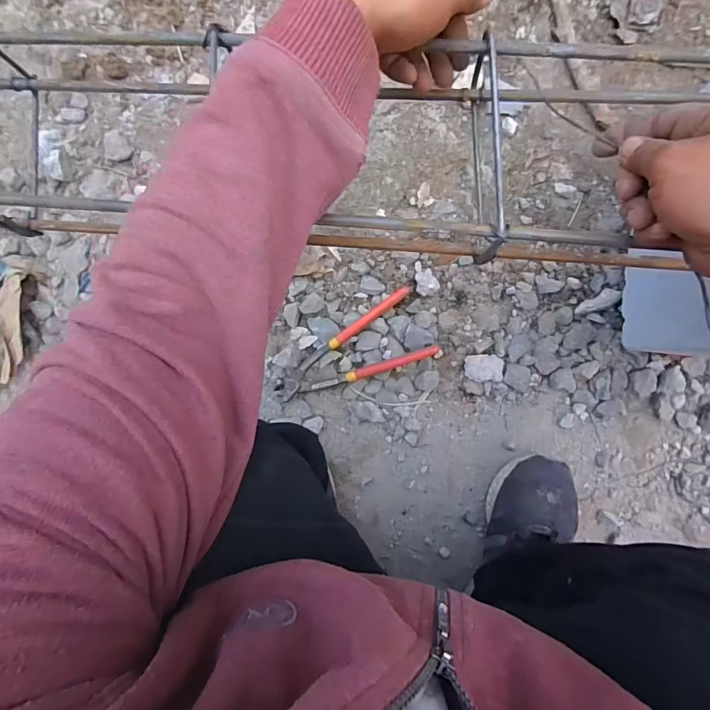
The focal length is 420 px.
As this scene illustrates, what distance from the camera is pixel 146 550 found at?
0.603 feet

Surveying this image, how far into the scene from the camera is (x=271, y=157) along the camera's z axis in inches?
8.53

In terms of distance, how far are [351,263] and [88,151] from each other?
40.2 centimetres

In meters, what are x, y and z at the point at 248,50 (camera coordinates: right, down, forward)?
(-0.052, -0.150, 0.208)

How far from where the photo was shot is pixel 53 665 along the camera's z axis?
135 mm

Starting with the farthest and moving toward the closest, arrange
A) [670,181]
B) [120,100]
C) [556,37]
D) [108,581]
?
[120,100] > [556,37] > [670,181] > [108,581]

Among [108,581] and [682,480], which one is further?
[682,480]

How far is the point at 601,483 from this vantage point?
555mm

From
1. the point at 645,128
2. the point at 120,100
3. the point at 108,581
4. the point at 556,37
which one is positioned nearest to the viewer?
the point at 108,581

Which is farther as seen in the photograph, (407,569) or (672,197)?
(407,569)

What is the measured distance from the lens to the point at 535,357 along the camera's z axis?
552 mm

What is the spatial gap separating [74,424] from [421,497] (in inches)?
18.84

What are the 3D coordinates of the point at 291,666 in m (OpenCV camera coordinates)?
(-0.027, 0.134, 0.182)

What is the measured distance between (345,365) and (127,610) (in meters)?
0.43

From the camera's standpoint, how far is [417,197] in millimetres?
541

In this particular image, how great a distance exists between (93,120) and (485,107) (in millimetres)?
525

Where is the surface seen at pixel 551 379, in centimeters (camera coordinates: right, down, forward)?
(25.6, 3.1, 55.1)

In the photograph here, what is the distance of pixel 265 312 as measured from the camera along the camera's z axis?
0.790 feet

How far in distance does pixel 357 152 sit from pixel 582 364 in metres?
0.44

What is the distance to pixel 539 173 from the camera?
1.760 ft

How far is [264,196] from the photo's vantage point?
220mm

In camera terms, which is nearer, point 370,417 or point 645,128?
point 645,128
